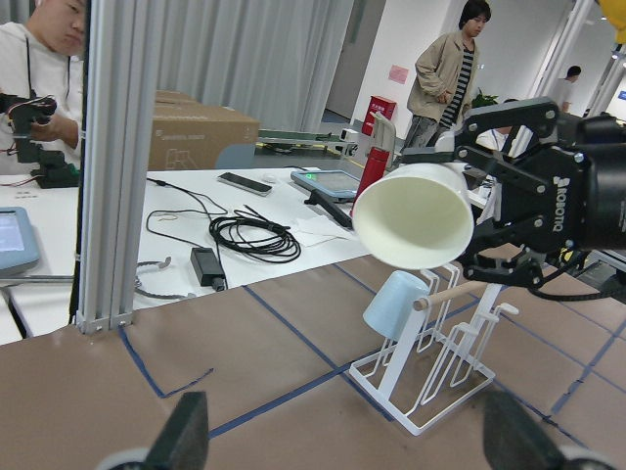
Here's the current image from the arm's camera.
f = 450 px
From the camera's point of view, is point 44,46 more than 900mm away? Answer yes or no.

Yes.

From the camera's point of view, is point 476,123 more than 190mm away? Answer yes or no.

Yes.

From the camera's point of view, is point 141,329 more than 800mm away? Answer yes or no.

No.

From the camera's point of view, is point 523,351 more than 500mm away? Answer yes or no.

Yes.

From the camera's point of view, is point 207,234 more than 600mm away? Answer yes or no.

Yes.

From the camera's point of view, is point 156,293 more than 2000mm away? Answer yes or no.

No.

